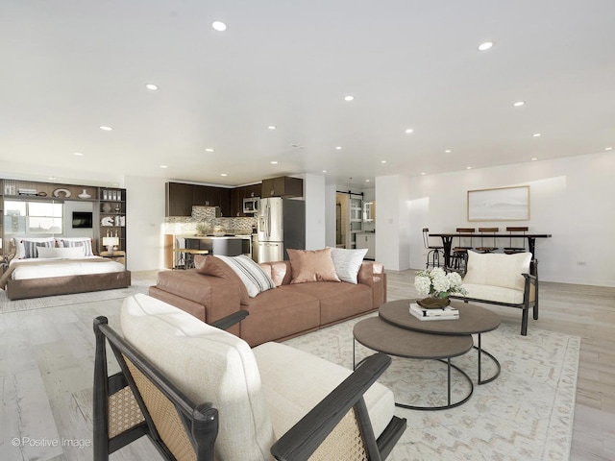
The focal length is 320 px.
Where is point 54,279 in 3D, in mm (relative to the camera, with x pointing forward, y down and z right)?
(5352, 804, -4196)

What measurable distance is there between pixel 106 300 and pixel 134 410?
14.9 ft

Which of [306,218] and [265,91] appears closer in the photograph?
[265,91]

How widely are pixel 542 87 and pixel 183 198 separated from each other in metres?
8.10

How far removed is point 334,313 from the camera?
347 cm

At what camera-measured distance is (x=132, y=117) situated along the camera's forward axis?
3.94m

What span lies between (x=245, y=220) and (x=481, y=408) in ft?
28.6

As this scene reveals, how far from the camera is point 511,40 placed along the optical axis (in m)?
2.36

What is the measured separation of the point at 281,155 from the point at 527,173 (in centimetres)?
527

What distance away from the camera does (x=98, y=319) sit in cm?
121

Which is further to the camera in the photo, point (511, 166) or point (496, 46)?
point (511, 166)

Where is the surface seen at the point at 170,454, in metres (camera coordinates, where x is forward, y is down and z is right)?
(1.05, 0.73, -0.44)

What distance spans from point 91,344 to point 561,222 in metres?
8.10

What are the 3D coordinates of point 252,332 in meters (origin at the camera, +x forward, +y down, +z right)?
(2.74, 0.87, -0.47)

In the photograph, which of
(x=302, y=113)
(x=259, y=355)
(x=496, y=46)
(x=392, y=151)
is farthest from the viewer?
(x=392, y=151)

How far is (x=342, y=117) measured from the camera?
3953 millimetres

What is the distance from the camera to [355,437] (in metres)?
1.03

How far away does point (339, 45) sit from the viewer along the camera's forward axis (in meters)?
2.41

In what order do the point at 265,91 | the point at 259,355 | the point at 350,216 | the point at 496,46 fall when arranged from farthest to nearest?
1. the point at 350,216
2. the point at 265,91
3. the point at 496,46
4. the point at 259,355

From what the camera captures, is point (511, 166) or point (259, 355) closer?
point (259, 355)

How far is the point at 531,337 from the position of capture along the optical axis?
3215mm

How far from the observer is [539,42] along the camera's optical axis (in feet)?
7.82

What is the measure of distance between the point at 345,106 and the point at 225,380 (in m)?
3.38
